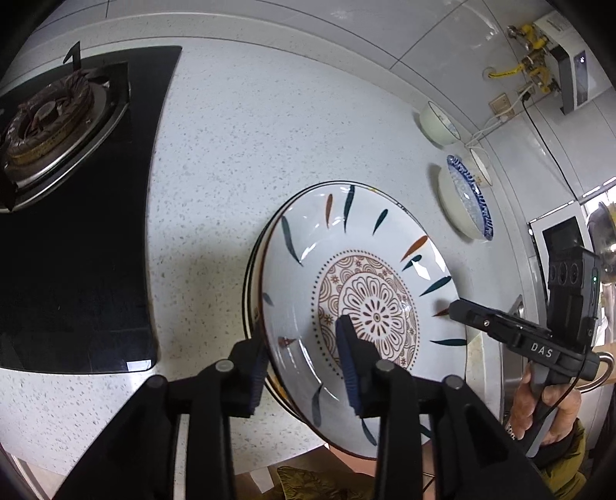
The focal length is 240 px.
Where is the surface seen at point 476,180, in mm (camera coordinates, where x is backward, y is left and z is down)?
(-455, -429, -197)

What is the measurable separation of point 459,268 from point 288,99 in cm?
35.0

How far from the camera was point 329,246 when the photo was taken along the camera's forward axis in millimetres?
175

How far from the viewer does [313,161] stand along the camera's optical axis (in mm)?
233

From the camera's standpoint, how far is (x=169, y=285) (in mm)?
138

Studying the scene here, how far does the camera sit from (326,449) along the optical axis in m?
0.15

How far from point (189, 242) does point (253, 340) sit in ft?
0.31

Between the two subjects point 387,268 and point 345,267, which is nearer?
point 345,267

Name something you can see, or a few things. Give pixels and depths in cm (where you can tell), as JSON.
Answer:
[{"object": "blue-and-white bowl", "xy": [467, 200], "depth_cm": 38.9}, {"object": "black gas hob", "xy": [57, 115]}, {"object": "speckled counter", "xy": [269, 134], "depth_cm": 21.7}]

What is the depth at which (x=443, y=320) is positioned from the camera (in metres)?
0.20

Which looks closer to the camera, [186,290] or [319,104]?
[186,290]

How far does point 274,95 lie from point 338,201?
18.8cm

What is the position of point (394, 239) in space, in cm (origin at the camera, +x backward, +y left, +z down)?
(-20.1, -7.9, -1.8)

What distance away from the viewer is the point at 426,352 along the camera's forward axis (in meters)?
0.18

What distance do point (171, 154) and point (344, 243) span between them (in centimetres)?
16.5

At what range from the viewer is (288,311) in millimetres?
140

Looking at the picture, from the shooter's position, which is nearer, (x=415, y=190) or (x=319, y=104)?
(x=319, y=104)

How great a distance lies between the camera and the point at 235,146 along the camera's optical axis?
7.64 inches
